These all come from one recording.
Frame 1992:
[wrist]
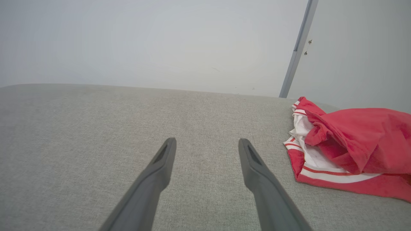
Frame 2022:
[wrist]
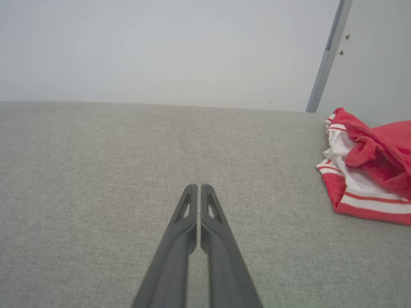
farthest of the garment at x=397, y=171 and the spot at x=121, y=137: The spot at x=121, y=137.
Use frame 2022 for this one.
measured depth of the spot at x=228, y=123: 35.5 cm.
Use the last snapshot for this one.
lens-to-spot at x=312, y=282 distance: 16.1 cm.
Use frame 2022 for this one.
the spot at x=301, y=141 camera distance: 31.7 cm.
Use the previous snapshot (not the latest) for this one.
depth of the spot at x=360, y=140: 18.2 cm.
